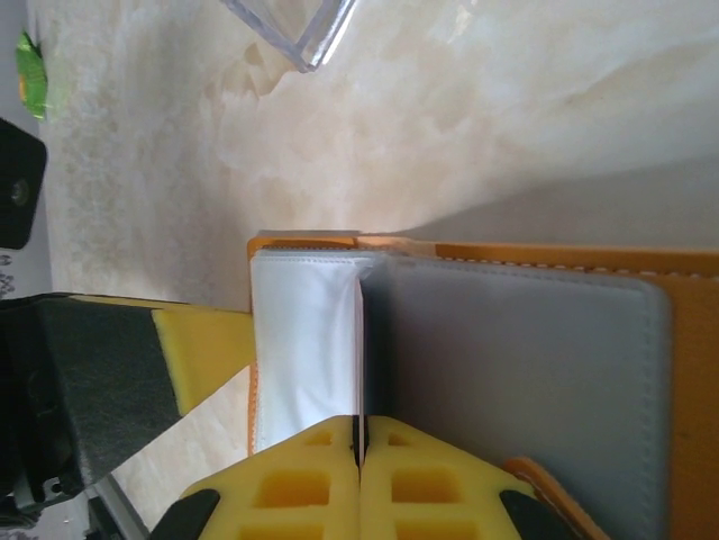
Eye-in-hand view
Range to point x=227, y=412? 20.3 cm
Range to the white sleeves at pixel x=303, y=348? 14.0 cm
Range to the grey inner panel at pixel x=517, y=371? 9.0 cm
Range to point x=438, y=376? 10.5 cm
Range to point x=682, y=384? 7.0 cm
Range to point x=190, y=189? 21.1 cm
